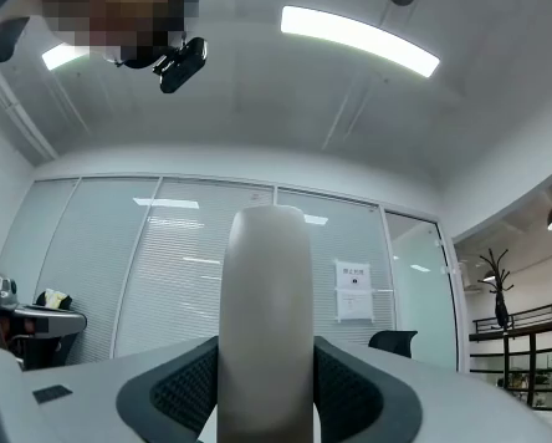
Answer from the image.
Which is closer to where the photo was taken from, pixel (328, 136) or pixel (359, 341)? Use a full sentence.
Between pixel (328, 136) and pixel (359, 341), the lens is nearest to pixel (359, 341).

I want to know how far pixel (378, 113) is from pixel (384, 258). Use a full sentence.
The straight-line distance between pixel (378, 113) and pixel (384, 258) is 1.79 m.

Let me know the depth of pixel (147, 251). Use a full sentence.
The estimated depth of pixel (147, 251) from the camera is 1.28 m.

